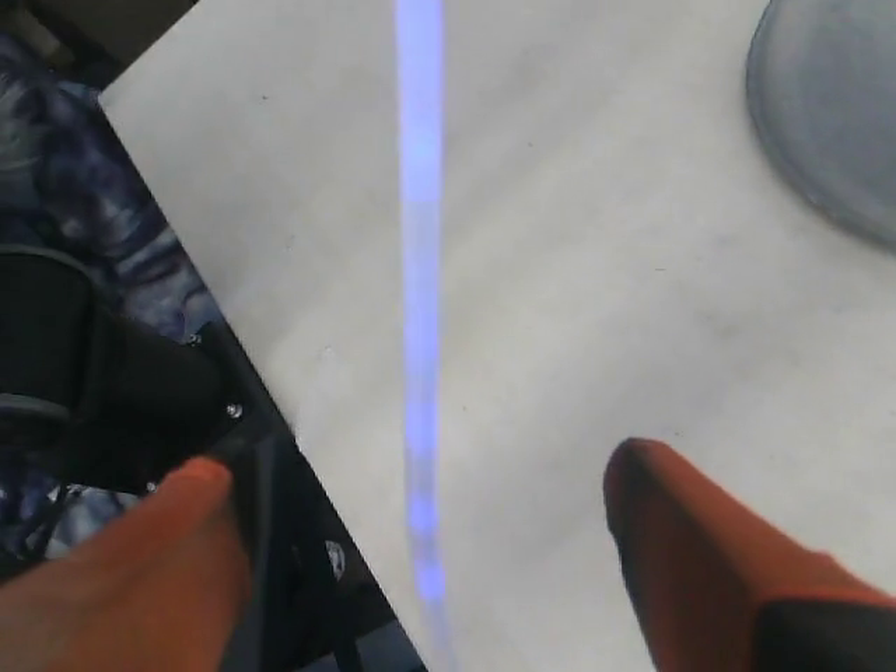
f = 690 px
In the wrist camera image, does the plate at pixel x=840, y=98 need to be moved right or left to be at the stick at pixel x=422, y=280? Left
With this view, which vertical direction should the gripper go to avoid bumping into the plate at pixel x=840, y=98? Down
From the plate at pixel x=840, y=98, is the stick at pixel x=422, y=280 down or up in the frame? Down
